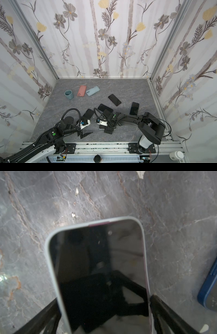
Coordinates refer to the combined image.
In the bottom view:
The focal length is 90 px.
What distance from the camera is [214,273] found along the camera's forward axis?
3.89 inches

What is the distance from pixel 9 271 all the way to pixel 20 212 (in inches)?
2.19

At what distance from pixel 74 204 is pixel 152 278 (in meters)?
0.10

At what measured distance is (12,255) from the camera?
86 millimetres

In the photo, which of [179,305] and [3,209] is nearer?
[3,209]

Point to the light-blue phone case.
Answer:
(47, 250)

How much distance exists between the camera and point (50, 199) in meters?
0.08

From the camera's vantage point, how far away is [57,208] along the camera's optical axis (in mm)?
82

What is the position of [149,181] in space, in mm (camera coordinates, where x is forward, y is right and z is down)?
(83, 38, -61)

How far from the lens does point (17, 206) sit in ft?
0.26

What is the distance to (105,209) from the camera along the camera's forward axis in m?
0.09

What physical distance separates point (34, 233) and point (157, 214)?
0.12m

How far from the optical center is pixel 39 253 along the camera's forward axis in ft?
0.29

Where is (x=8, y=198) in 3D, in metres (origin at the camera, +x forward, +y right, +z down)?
(0.077, -0.088, -0.044)

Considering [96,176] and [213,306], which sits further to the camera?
[213,306]

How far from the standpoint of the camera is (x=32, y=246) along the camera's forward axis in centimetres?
8.6

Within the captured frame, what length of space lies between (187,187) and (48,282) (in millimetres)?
160
